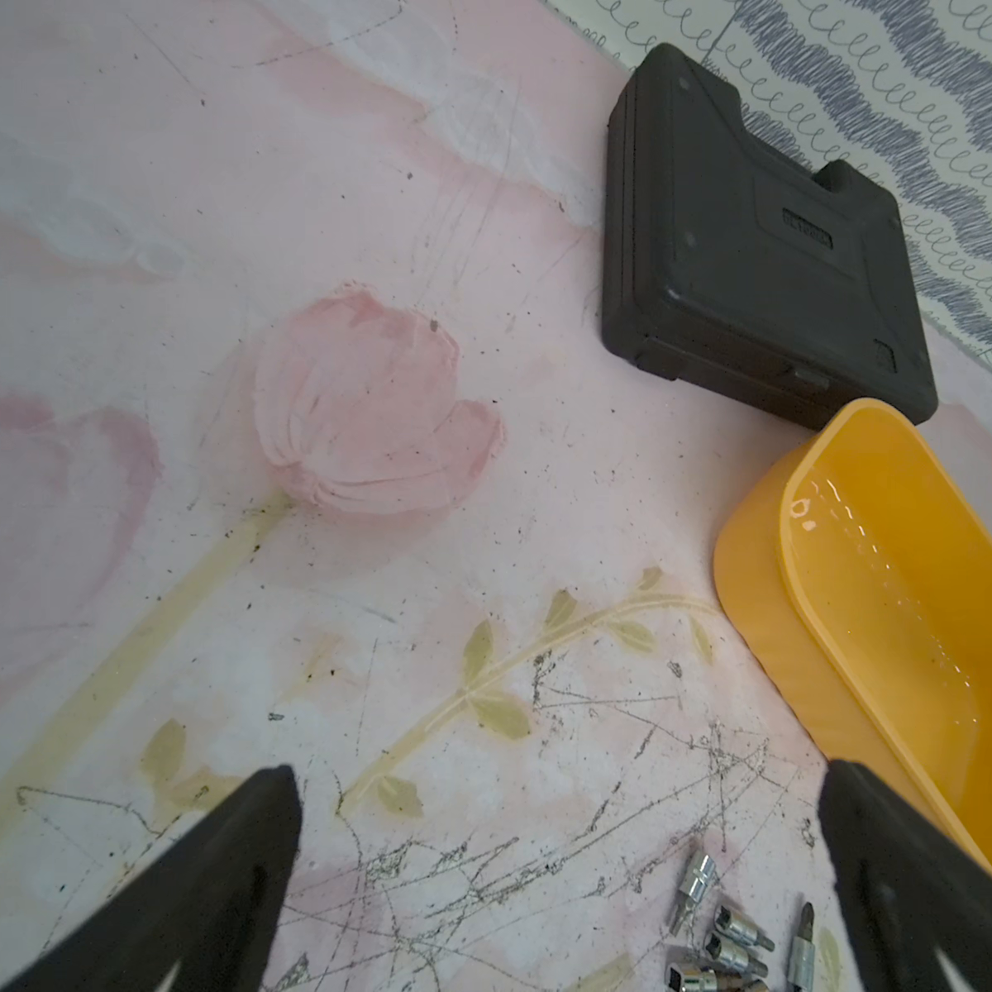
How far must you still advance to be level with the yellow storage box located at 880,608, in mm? 237 millimeters
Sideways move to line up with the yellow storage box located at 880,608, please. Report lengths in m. right by 0.216 meters
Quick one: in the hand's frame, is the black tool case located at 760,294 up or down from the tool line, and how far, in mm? up by 36 millimeters
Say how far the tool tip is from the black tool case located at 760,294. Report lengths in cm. 28.3 centimeters
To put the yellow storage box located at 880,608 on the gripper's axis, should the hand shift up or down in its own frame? down
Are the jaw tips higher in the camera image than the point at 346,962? yes
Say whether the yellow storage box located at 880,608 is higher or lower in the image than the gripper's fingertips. higher
